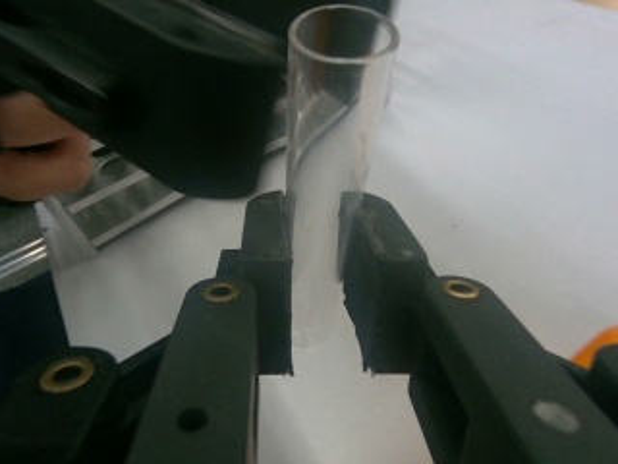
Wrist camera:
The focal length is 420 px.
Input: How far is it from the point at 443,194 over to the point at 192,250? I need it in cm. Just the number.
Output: 15.6
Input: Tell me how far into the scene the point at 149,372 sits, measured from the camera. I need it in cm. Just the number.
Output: 6.5
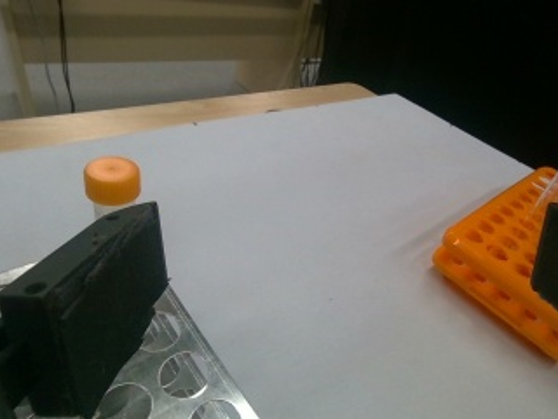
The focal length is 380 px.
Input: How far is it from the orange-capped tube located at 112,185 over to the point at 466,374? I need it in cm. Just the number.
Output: 25.0
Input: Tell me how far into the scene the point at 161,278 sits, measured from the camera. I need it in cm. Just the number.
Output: 8.9
